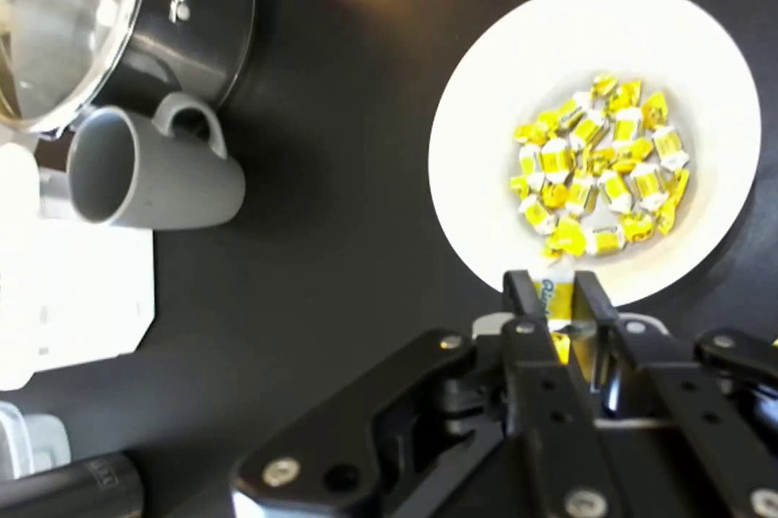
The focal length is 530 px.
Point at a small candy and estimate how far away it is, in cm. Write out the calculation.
Pixel: (668, 142)
Edges: (663, 126), (677, 168)
Apparent size = √((677 − 663)² + (168 − 126)²) = 44 px
Actual size ≈ 2.5 cm
Distance = focal length × actual size / apparent size = 530 × 2.5 / 44 = 30.1 cm
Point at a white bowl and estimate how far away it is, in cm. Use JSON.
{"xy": [653, 40], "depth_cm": 26.5}
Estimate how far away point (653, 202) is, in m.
0.295
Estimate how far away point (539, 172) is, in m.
0.322
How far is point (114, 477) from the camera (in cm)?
50.4
